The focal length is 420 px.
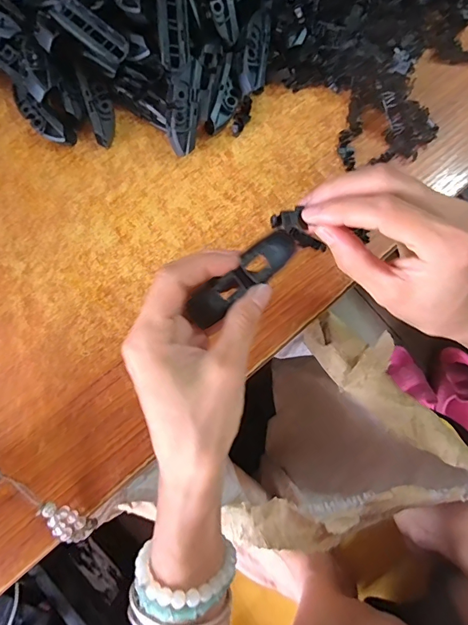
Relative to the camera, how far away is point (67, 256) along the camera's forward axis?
1.095 feet

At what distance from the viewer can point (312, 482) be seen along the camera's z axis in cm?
47.8

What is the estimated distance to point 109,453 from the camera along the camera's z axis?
31.5 centimetres

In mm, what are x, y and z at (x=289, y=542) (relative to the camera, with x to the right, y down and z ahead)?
(42, 172, 331)

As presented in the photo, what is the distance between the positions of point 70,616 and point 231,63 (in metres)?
0.662

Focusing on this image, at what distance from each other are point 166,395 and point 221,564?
11.6 centimetres

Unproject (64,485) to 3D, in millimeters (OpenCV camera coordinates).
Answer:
(-120, 121, 310)

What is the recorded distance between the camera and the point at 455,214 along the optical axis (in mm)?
204

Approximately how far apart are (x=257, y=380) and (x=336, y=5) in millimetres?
460

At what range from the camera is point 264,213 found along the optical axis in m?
0.337

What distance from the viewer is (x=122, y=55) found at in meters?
0.312

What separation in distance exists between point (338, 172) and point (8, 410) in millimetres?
316

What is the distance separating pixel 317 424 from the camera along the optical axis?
53.0cm

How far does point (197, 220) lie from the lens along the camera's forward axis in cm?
33.7

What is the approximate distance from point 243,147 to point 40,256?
18.7 cm

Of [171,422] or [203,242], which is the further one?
[203,242]

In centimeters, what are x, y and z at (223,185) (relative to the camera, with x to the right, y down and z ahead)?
(-0.8, -10.6, 34.1)

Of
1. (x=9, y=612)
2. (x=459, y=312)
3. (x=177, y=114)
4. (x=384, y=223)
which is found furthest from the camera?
(x=9, y=612)

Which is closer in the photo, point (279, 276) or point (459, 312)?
point (459, 312)

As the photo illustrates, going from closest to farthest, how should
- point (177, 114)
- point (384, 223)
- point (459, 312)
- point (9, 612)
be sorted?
1. point (384, 223)
2. point (459, 312)
3. point (177, 114)
4. point (9, 612)

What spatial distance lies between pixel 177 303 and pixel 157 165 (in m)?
0.177

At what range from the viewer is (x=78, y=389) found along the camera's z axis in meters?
0.320

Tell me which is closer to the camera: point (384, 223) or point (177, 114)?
point (384, 223)
